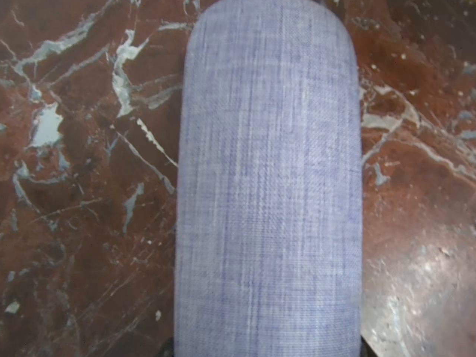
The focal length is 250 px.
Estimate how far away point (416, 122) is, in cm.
11.5
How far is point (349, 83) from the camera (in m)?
0.09
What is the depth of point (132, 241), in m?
0.11
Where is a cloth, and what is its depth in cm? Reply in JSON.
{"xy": [269, 221], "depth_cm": 7.0}
